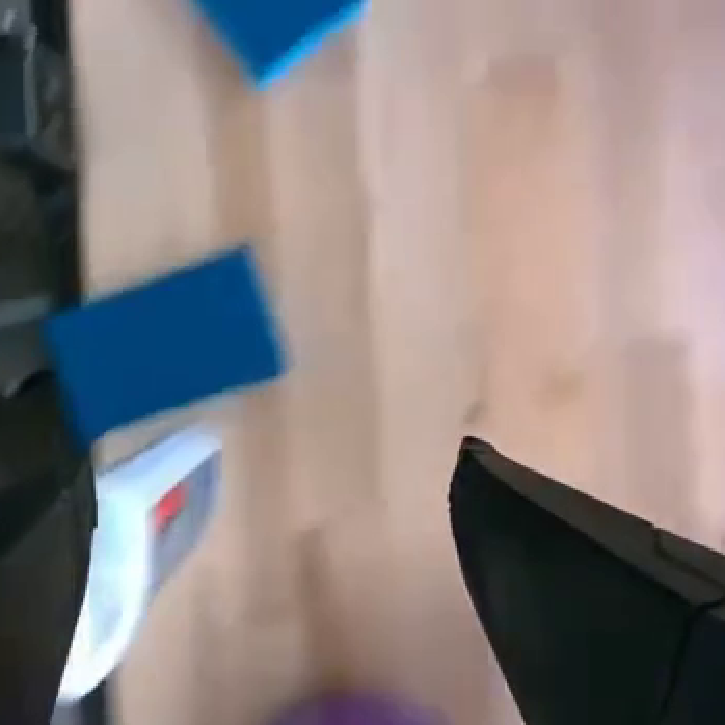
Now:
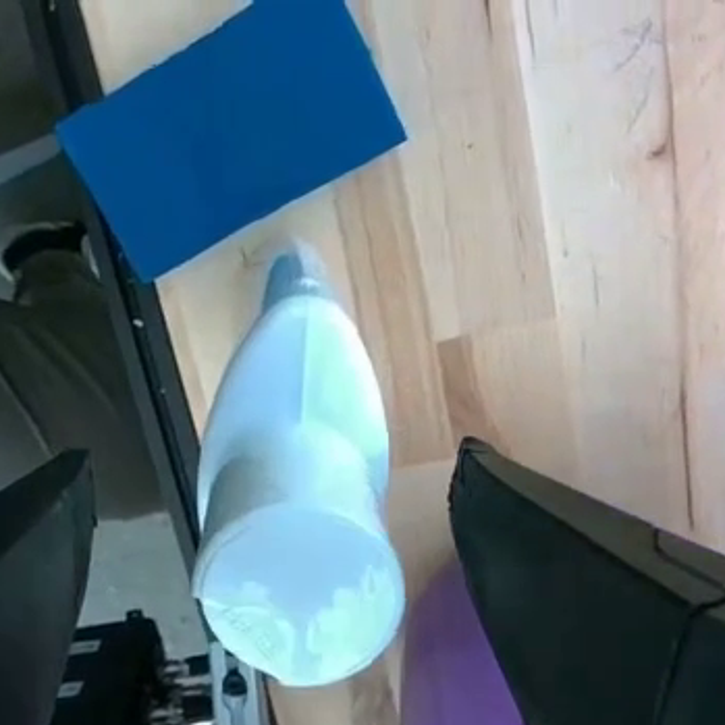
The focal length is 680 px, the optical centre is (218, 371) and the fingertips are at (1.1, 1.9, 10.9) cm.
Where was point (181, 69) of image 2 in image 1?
[142, 297]
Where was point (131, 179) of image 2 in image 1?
[94, 363]
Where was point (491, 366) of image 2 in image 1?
[340, 551]
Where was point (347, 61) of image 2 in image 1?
[252, 320]
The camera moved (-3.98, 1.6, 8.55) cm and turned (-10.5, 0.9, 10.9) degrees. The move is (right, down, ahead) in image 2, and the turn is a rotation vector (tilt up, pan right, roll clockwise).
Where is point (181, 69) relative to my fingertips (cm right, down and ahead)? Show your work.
Match in image 1: (142, 297)
Lens distortion: small
With the camera's turn undone = (142, 297) rotated by (10.5, -0.9, -10.9) degrees = (103, 185)
Parallax in y = 185 - 69 = 116 px
Pixels from centre = 185 - 371 = -186 px
Depth = (focal length * move down - pixels from centre * move ahead) / parallax = (680 * 1.6 - (-186) * 8.55) / 116 = (1088 - (-1590.3)) / 116 = 2678.3 / 116 = 23.1 cm
Right of the camera = (x - centre x) * depth / focal length = (181 - 218) * 23.1 / 680 = -1.3 cm
Down from the camera = (y - centre y) * depth / focal length = (69 - 371) * 23.1 / 680 = -10.3 cm
Offset = (right, down, depth) - fingertips = (-1.3, -10.3, 23.1) - (1.1, 1.9, 10.9) = (-2.4, -12.2, 12.2) cm
Is that point where the fingertips would close? no
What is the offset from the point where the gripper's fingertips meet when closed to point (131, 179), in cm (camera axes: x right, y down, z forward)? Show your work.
Match in image 1: (94, 363)
Lens distortion: small
With the camera's turn undone = (94, 363) rotated by (10.5, -0.9, -10.9) degrees = (70, 263)
Parallax in y = 263 - 179 = 84 px
Pixels from centre = 263 - 371 = -108 px
Depth = (focal length * move down - pixels from centre * move ahead) / parallax = (680 * 1.6 - (-108) * 8.55) / 84 = (1088 - (-923.4)) / 84 = 2011.4 / 84 = 23.9 cm
Right of the camera = (x - centre x) * depth / focal length = (131 - 218) * 23.9 / 680 = -3.1 cm
Down from the camera = (y - centre y) * depth / focal length = (179 - 371) * 23.9 / 680 = -6.7 cm
Offset = (right, down, depth) - fingertips = (-3.1, -6.7, 23.9) - (1.1, 1.9, 10.9) = (-4.2, -8.6, 13.0) cm
Is that point where the fingertips would close? no
